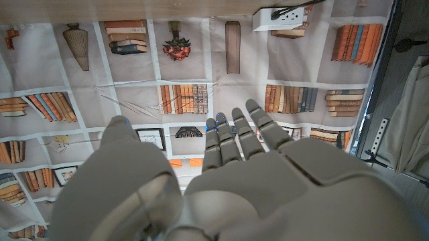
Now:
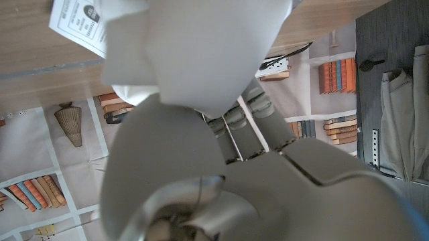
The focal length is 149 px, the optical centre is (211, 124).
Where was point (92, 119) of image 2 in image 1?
[98, 46]
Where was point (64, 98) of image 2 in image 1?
[71, 17]
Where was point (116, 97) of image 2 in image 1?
[122, 26]
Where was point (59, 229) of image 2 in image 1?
[73, 141]
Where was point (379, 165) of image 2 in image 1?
[376, 154]
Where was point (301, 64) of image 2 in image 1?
[320, 22]
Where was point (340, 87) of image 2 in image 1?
[354, 56]
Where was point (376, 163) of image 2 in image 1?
[374, 151]
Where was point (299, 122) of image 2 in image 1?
[302, 88]
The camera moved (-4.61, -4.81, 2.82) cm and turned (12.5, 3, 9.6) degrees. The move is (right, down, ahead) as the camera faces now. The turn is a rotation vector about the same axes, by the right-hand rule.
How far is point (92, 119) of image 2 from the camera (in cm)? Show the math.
In image 1: (98, 46)
Lens distortion: small, but non-square pixels can throw off triangulation
Estimated depth: about 48.7 cm
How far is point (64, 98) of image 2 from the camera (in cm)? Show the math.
In image 1: (71, 17)
Lens distortion: small, but non-square pixels can throw off triangulation
Estimated depth: about 40.7 cm
